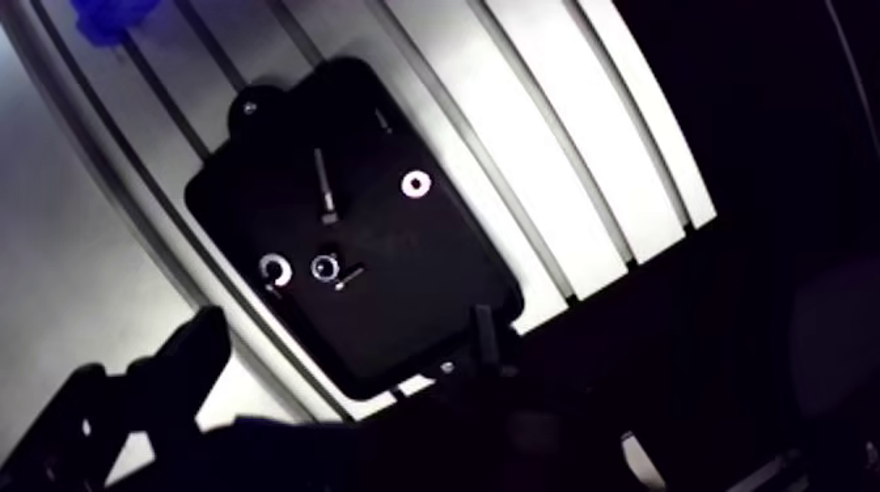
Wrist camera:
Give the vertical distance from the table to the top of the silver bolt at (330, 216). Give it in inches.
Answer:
0.7
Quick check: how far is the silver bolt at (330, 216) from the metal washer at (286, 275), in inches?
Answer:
2.4
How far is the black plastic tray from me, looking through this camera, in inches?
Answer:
12.0
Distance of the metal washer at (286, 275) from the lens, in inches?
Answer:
13.1
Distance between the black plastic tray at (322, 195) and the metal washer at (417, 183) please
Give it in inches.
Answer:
2.3
